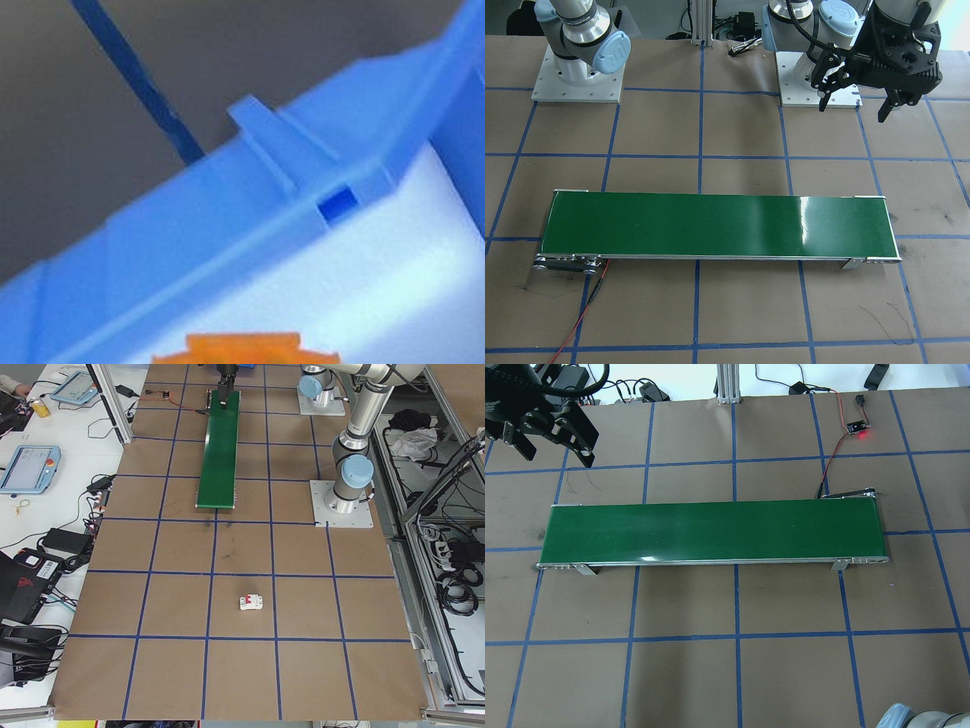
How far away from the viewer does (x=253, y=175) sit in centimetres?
27.8

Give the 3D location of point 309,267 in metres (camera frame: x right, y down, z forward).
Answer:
(0.031, 0.040, 0.362)

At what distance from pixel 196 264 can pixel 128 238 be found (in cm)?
7.7

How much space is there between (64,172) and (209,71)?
0.08m

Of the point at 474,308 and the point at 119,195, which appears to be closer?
the point at 119,195

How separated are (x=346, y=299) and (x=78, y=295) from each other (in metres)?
0.15

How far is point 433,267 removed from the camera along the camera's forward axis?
1.219 feet

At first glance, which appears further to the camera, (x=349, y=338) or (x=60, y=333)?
(x=349, y=338)

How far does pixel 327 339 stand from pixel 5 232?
16.0cm

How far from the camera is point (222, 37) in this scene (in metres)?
0.33

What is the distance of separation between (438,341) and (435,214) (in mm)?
66

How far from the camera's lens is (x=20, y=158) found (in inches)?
13.06

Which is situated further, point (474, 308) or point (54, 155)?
point (474, 308)

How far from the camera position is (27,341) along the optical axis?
0.842ft

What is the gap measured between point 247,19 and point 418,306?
0.16 m

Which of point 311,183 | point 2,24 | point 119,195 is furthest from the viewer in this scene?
point 119,195

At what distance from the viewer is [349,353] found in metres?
0.38

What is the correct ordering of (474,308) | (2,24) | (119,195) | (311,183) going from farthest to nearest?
(474,308) → (119,195) → (2,24) → (311,183)

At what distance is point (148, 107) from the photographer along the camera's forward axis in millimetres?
335

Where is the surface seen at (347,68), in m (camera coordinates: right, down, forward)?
(0.047, -0.051, 0.343)

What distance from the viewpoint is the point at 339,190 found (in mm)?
219

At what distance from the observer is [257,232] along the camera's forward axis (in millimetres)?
218

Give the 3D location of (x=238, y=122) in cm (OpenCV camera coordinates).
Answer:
(-0.1, -2.5, 32.3)
